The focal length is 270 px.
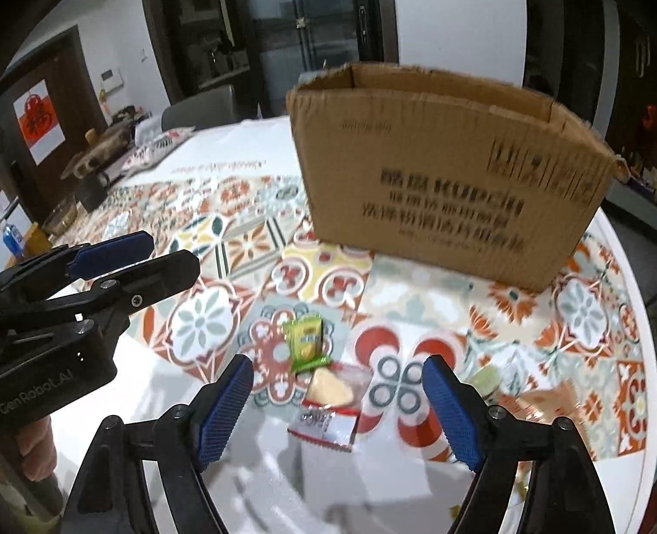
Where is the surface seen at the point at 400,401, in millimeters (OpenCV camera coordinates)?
(49, 91, 160)

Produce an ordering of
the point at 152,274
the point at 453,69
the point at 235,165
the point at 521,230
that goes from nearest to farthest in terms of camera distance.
the point at 152,274, the point at 521,230, the point at 235,165, the point at 453,69

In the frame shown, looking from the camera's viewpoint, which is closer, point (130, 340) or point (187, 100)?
point (130, 340)

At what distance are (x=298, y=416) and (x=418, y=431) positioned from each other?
8.1cm

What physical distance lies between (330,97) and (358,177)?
0.06 meters

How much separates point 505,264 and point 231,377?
0.697 ft

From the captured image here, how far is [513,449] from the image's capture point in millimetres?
49

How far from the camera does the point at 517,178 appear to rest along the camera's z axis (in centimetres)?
12.9

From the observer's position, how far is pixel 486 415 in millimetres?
65

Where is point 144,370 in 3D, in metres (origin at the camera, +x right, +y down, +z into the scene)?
(-0.180, 0.096, 0.197)

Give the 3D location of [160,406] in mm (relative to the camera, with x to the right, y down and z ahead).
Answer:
(-148, 118, 173)

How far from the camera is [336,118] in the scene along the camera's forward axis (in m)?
0.15

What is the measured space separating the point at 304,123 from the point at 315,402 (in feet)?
0.62

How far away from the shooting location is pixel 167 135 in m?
0.60

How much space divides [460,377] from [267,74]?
1726 millimetres

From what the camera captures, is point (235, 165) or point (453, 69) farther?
point (453, 69)

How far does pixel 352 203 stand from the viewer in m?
0.21

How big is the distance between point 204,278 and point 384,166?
21.0 centimetres

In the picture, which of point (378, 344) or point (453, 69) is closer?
point (378, 344)

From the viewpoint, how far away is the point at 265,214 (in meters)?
0.32

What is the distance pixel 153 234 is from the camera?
34.2cm

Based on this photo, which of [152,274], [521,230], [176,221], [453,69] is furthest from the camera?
[453,69]

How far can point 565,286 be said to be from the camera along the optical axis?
19.1 cm
